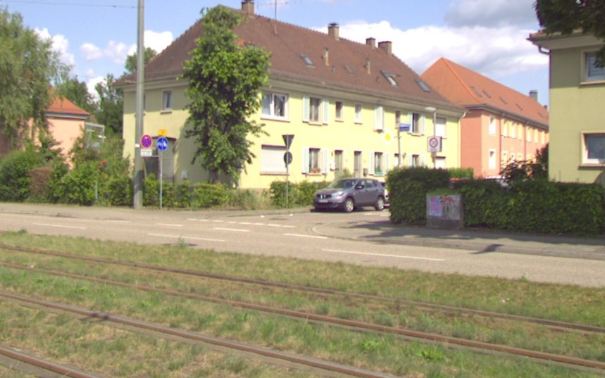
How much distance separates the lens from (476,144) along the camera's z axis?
58428mm

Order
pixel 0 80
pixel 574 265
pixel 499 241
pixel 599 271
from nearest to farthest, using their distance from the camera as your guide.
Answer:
pixel 599 271 → pixel 574 265 → pixel 499 241 → pixel 0 80

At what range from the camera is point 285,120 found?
37.5 m

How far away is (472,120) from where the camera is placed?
58.6 metres

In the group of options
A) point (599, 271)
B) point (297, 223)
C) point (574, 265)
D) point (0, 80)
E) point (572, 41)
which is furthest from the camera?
point (0, 80)

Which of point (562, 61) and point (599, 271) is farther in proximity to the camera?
point (562, 61)

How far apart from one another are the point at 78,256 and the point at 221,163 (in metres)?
19.9

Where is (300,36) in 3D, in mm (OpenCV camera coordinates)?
(-146, -9278, 43395)

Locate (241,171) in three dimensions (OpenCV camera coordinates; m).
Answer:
(-3.05, -0.88, 34.91)

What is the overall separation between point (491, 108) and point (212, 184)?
37008 mm

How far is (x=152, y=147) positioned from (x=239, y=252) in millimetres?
19310

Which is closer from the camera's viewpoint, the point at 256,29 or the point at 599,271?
the point at 599,271

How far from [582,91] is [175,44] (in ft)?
72.9

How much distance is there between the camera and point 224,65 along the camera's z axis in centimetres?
3053

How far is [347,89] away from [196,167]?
11.2 metres

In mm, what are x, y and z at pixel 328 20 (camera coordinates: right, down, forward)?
(1768, -11273, 47885)

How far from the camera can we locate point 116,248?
519 inches

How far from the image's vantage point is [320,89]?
39960 mm

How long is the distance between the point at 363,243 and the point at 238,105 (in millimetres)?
16993

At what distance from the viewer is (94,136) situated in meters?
39.5

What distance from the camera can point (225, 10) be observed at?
1268 inches

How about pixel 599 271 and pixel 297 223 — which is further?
pixel 297 223

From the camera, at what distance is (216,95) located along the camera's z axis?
3129 centimetres
